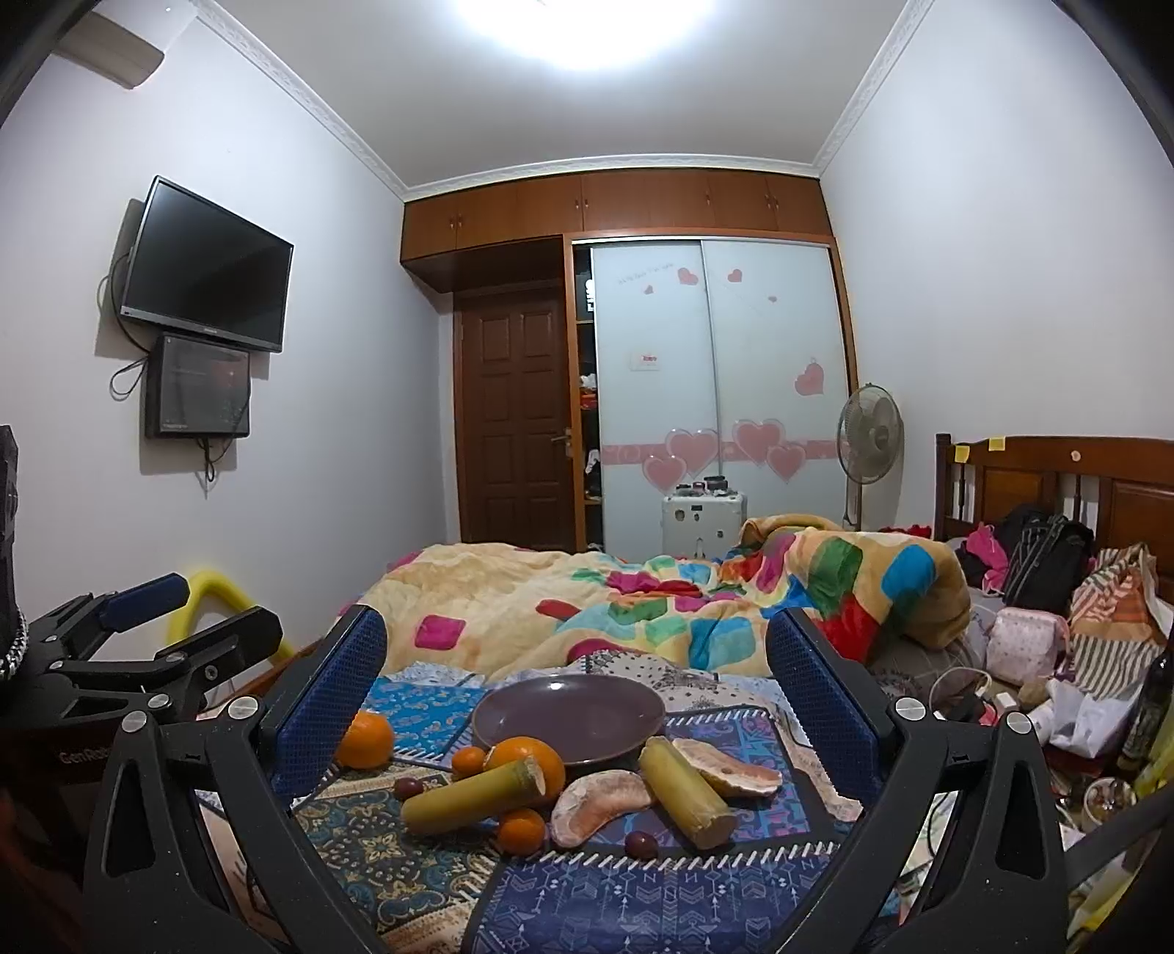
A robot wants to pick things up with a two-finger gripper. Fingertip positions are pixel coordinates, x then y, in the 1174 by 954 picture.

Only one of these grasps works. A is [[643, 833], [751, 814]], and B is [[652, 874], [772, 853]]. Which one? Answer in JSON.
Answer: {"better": "A", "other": "misses"}

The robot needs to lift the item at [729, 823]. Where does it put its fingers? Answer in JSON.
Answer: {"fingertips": [[634, 824], [750, 809]]}

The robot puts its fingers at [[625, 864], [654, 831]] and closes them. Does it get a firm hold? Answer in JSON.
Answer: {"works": true}

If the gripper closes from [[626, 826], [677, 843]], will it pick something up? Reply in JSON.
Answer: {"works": false, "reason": "slips"}

